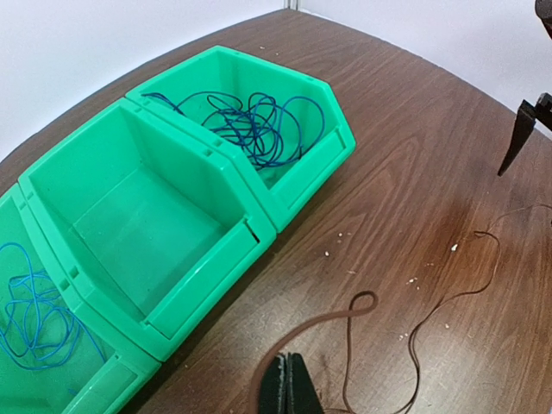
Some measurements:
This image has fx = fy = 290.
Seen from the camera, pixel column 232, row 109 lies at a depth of thirty-one centimetres.
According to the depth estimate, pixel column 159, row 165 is twenty-four centimetres from the camera.
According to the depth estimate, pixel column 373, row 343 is nineteen centimetres from the camera.
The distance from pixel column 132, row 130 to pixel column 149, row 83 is five centimetres.
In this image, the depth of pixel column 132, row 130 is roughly twenty-three centimetres.
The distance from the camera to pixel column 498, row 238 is twenty-five centimetres.
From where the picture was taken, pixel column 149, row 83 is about twenty-three centimetres away.
